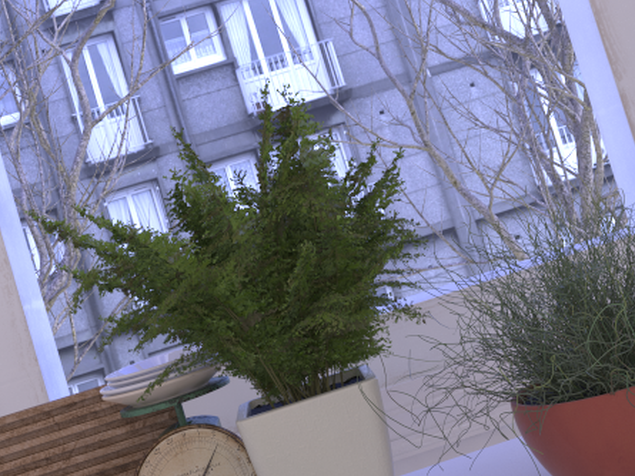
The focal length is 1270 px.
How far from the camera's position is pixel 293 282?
4.47 feet

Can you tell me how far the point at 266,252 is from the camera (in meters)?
1.40

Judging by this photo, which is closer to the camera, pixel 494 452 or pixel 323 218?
pixel 323 218

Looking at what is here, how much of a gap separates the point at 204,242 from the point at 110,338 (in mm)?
155

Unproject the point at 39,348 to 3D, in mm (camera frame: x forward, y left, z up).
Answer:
(2061, 444, -174)

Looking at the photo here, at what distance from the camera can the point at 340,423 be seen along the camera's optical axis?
55.8 inches

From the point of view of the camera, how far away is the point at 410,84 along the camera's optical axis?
537 centimetres

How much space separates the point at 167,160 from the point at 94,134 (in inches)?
12.7

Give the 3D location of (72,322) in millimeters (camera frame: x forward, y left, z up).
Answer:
(3967, 755, -258)

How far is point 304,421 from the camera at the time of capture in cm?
142

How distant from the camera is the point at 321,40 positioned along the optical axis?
17.6 ft

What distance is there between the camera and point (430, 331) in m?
2.05

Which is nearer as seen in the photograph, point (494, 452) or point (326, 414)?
point (326, 414)

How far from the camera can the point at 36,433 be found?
1688mm

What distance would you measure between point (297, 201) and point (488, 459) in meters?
0.51

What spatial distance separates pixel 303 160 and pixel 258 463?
34 centimetres

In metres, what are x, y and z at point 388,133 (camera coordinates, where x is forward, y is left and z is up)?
(5.36, -0.30, 0.45)

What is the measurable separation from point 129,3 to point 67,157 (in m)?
0.70

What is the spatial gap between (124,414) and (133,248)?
0.77ft

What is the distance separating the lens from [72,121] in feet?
17.4
